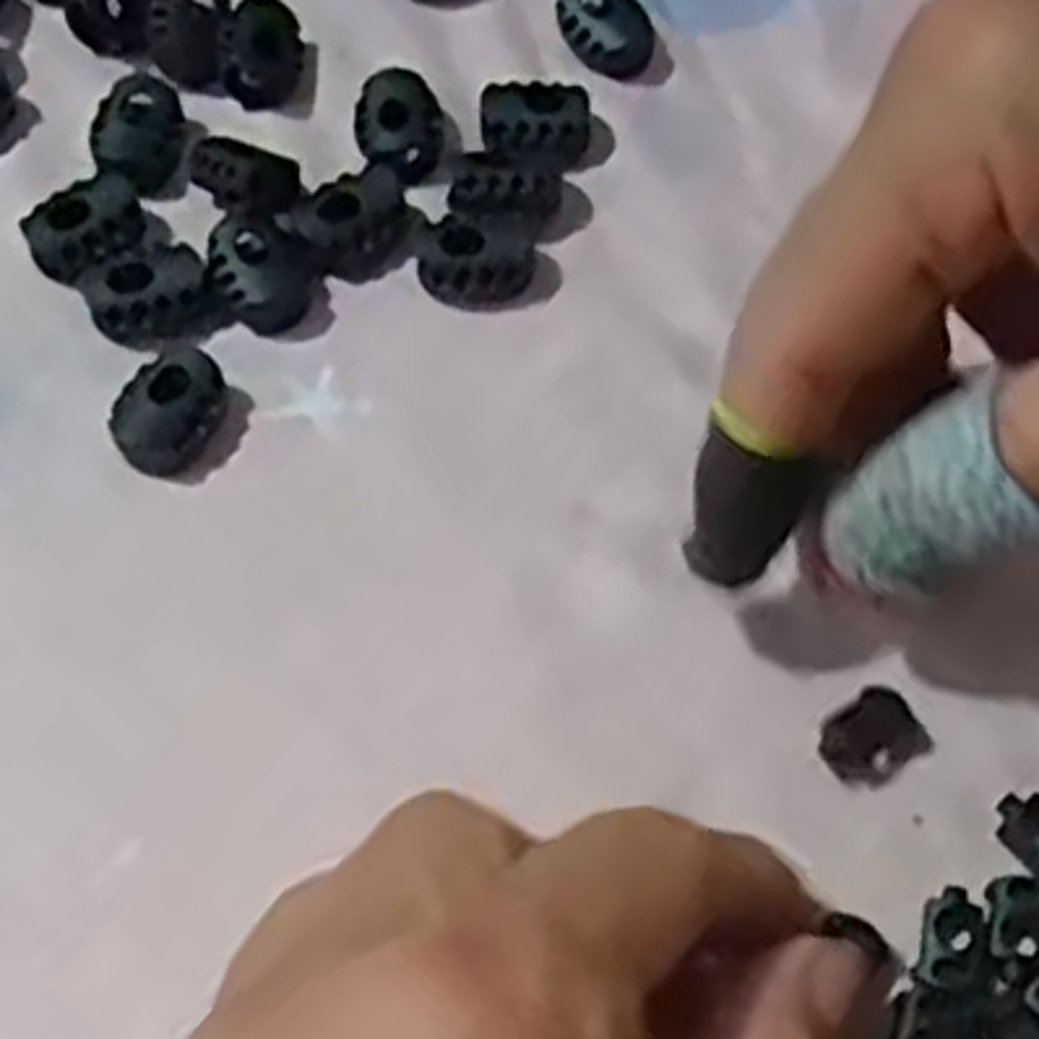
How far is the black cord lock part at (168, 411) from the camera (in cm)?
27.3
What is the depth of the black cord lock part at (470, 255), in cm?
29.3
